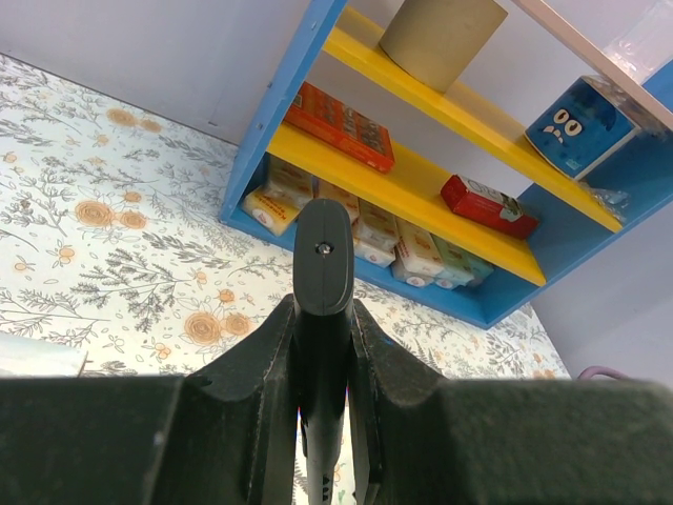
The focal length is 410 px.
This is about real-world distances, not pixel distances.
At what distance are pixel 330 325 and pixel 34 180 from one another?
49.7cm

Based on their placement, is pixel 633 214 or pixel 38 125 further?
pixel 633 214

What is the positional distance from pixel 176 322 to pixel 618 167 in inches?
25.42

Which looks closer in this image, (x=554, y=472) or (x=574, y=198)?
(x=554, y=472)

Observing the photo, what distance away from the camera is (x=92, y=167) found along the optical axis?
50.4 cm

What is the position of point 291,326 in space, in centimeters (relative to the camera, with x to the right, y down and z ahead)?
(-0.9, 1.8, 10.8)

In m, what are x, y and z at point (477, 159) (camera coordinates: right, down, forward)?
(0.309, -0.200, 0.847)

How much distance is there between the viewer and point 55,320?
1.212 ft

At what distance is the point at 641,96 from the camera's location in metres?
0.457

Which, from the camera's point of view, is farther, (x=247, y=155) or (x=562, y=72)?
(x=562, y=72)

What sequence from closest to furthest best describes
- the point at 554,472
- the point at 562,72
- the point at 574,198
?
the point at 554,472 → the point at 574,198 → the point at 562,72

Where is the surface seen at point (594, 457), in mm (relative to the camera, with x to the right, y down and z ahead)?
(20, 15, 30)

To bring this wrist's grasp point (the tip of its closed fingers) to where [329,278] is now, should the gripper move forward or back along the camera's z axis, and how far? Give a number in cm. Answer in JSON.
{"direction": "back", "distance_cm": 5.9}

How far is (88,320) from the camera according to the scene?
0.385m

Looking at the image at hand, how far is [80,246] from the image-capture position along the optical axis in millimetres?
429

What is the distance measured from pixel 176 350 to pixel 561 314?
0.824 meters

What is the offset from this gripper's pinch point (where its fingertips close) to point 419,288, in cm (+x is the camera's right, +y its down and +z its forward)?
(15.3, 3.6, 53.9)

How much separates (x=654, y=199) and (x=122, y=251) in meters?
0.677

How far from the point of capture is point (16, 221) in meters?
0.409

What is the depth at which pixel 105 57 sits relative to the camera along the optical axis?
0.589 metres

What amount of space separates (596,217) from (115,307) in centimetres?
61.2

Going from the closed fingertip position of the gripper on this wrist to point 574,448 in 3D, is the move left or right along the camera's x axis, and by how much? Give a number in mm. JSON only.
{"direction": "right", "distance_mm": 20}

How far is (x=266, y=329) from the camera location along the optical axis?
10.6 centimetres

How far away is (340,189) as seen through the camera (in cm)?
63.5

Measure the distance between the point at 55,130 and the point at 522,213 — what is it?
682 millimetres

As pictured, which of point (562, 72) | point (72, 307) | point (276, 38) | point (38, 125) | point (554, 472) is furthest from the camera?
point (562, 72)

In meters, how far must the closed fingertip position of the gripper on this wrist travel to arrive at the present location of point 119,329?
0.321
